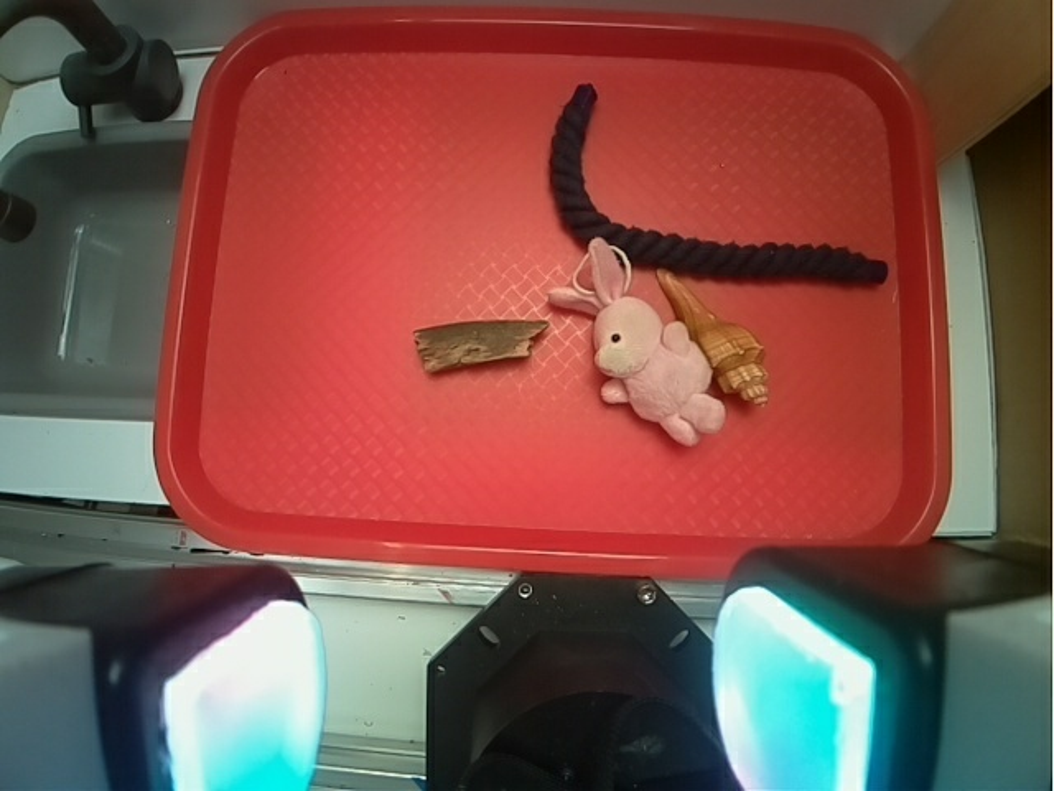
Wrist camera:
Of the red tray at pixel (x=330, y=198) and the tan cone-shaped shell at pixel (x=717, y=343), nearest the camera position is the tan cone-shaped shell.
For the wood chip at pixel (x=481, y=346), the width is 2 cm.
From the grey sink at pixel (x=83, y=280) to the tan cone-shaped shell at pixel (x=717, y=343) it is 36 cm.
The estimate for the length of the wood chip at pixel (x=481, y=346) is 7 cm.
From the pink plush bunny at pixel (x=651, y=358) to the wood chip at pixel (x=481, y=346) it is 8 cm.
